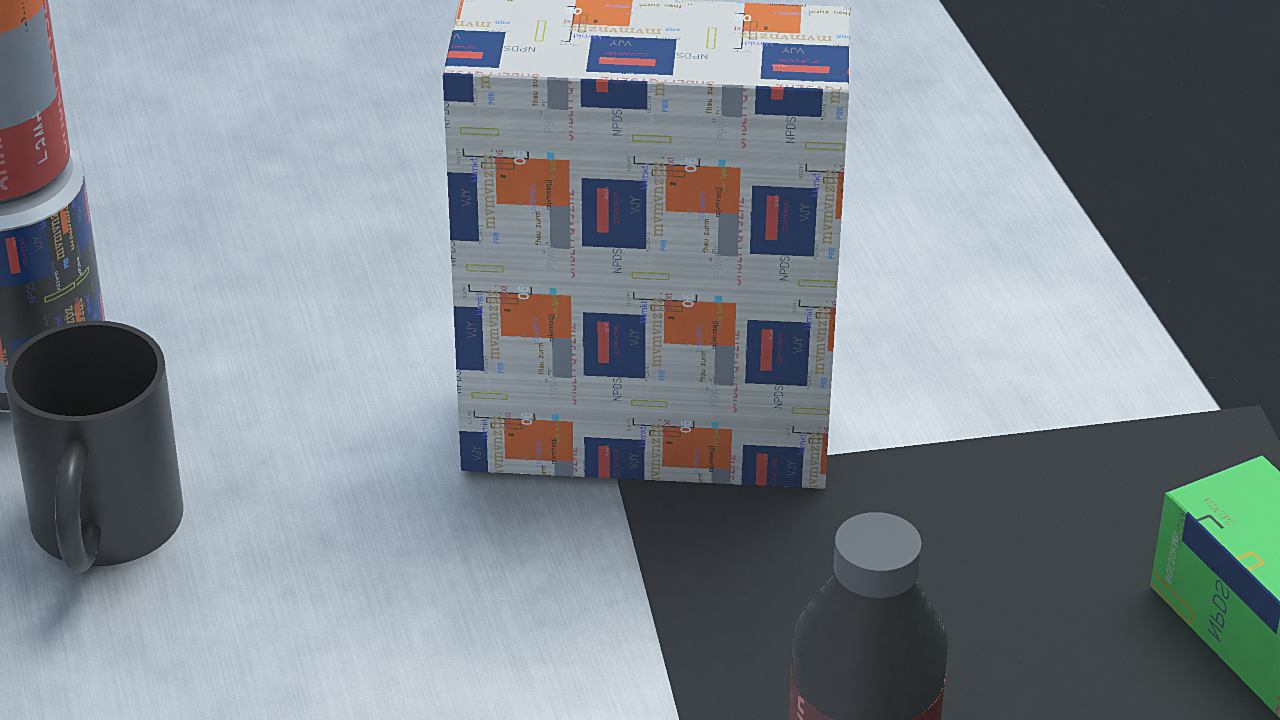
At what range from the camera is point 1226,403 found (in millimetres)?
2646

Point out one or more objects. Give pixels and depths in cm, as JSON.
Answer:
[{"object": "mug", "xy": [96, 460], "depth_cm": 118.4}]

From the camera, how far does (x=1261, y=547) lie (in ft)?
3.780

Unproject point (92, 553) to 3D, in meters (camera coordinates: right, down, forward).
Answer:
(-0.227, 0.080, 1.193)

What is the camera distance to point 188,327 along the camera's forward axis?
1348mm

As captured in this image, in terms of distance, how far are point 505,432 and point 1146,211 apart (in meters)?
1.732

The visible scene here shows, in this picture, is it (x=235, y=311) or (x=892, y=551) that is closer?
(x=892, y=551)

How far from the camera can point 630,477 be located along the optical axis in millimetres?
1262

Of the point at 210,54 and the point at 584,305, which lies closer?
the point at 584,305

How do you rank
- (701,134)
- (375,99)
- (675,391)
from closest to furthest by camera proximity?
(701,134) < (675,391) < (375,99)

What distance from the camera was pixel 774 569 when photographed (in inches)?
48.01

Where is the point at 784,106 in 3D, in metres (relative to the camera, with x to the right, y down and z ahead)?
(0.057, -0.100, 1.133)

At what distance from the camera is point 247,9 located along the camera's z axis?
156.3 cm

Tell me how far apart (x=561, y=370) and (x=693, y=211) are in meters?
0.103

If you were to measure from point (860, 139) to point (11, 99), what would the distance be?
1.513 ft

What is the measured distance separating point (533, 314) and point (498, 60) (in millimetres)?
120

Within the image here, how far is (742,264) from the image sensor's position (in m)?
1.184

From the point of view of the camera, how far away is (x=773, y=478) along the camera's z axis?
1.257 metres
